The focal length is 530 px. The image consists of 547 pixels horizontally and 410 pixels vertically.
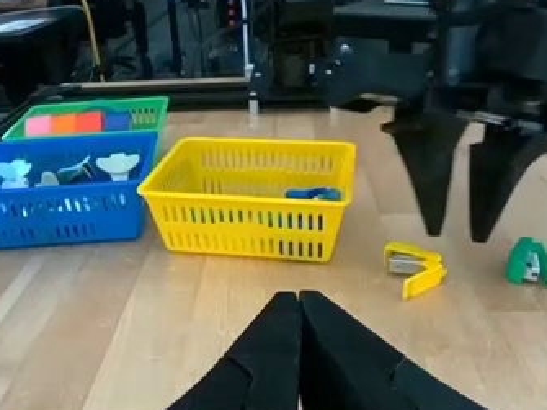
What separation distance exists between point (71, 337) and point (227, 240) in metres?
0.13

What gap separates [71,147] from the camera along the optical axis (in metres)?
0.48

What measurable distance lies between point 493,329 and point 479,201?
0.290 ft

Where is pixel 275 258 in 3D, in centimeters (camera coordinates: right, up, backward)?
(0.0, -4.0, -38.9)

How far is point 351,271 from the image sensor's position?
37.6cm

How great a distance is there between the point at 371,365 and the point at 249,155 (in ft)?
1.33

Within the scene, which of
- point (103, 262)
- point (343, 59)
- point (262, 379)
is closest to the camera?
point (262, 379)

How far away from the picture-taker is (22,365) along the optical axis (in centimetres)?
29.6

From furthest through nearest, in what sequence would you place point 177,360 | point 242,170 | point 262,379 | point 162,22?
point 162,22
point 242,170
point 177,360
point 262,379

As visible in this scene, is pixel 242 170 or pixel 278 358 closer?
pixel 278 358

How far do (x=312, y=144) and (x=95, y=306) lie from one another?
0.22 metres

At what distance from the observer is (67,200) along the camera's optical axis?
0.39 m

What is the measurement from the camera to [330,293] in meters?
0.35

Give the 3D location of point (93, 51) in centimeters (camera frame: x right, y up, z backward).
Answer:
(-80.9, 68.7, -234.6)

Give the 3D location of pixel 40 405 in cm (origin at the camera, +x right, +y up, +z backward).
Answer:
(-12.4, -10.7, -27.0)

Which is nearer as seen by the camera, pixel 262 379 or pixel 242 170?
pixel 262 379

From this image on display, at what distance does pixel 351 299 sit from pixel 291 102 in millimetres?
432

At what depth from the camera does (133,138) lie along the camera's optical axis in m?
0.48

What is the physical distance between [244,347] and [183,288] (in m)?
0.29

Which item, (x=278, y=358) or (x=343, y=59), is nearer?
(x=278, y=358)

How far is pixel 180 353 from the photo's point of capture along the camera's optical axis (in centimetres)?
30.5

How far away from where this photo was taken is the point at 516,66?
0.995ft

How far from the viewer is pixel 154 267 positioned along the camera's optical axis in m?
0.39
